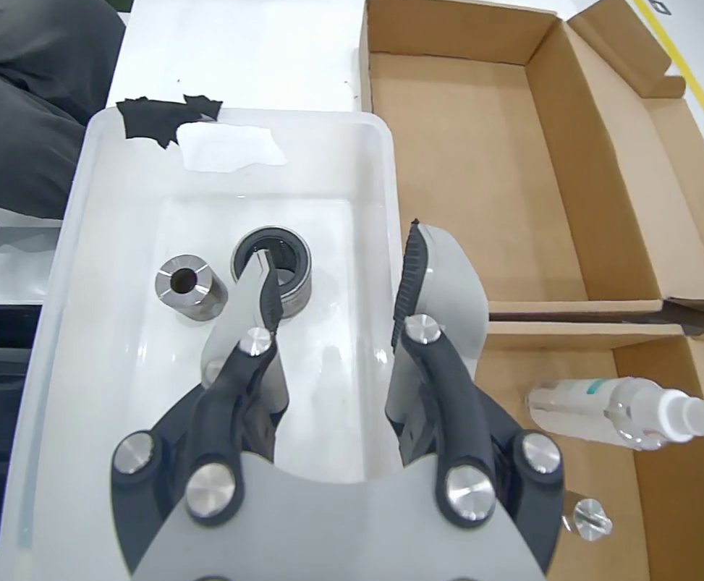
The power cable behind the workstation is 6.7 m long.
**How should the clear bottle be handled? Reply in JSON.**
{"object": "clear bottle", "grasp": "around the body", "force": "gentle", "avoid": "squeezing it or pulling on the white cap"}

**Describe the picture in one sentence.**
An open two-fingered gripper reaches over a white plastic bin with two round metal parts in it, beside cardboard boxes, one of which holds a clear bottle and a small metal part.

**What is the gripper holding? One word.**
Nothing

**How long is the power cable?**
The power cable is 6.7 m long.

**how far away is the white label at (231, 149) from the camera in this shot
Report lengths in mm. Tell me briefly.**
Roughly 252 mm from the viewpoint.

**please estimate depth for the spot at (591, 520)
Report lengths in mm. Answer in a sentence.**
I'd say 223 mm.

**Please compare the metal bushing at (189, 288) and the spray bottle at (613, 409) and say which is nearer to the camera. Tell me briefly.**
The spray bottle, by the look of it.

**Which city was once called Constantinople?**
Istanbul

